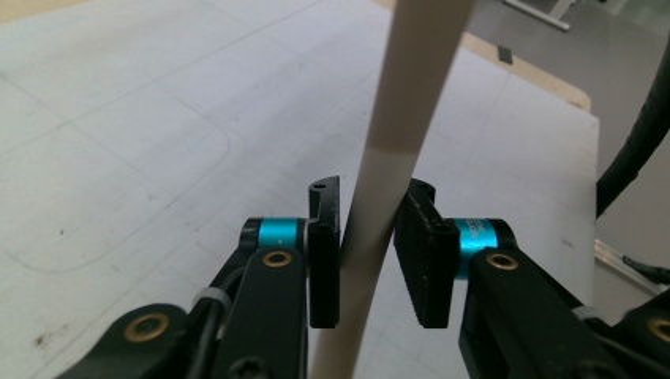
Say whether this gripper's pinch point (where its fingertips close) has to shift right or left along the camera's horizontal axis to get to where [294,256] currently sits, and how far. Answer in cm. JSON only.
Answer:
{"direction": "left", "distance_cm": 1.8}

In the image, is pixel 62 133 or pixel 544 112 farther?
pixel 544 112

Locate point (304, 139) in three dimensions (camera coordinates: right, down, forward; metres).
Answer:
(-0.025, -0.040, 0.279)

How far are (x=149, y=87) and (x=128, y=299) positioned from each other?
17.5 centimetres

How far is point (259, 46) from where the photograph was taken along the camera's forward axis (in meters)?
0.345

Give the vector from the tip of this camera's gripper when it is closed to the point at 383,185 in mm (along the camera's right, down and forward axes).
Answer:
(2, -8, -31)

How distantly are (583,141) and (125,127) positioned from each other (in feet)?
1.474

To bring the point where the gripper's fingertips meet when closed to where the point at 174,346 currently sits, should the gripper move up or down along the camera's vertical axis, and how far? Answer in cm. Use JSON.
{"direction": "down", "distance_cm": 1.6}

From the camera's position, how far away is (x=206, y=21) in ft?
1.153

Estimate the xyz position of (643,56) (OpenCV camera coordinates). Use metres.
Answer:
(2.428, -1.052, 2.682)

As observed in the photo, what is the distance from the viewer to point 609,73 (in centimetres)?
231.6

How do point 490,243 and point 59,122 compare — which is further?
point 59,122

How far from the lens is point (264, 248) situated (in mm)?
73

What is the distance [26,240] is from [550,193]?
385 millimetres

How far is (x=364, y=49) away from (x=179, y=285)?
0.315m

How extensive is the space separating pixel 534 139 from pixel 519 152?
0.037 m

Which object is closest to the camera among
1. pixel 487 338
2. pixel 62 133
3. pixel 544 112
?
pixel 487 338

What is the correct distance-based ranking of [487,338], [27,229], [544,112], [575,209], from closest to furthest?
1. [487,338]
2. [27,229]
3. [575,209]
4. [544,112]

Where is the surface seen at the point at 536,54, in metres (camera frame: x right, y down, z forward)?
(1.318, -0.886, 2.230)

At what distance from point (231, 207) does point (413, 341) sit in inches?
5.48

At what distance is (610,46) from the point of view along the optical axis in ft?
8.756

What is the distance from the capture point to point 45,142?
0.222m

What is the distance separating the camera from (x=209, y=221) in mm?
215

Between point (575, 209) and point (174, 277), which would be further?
point (575, 209)

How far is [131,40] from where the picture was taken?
30.6cm

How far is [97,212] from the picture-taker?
0.202 meters

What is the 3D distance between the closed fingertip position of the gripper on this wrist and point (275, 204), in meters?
0.131
